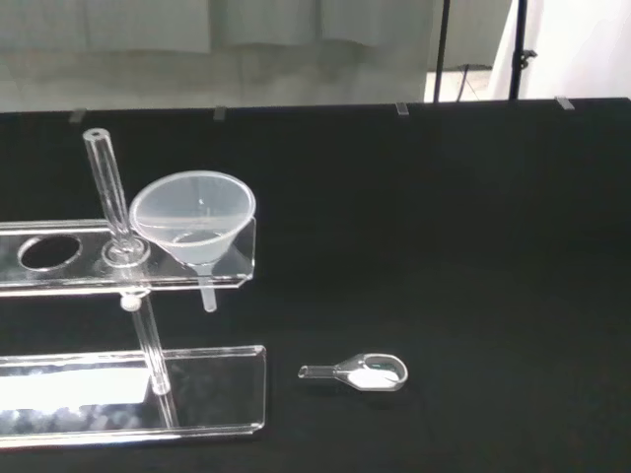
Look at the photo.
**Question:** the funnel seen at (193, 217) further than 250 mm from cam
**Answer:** yes

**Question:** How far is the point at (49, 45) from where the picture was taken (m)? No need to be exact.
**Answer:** 1.33

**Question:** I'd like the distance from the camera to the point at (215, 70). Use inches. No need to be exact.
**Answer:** 54

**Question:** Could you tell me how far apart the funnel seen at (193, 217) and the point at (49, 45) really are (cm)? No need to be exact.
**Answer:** 106

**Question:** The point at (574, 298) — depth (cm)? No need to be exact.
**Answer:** 69

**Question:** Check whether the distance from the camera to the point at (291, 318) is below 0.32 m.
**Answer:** no

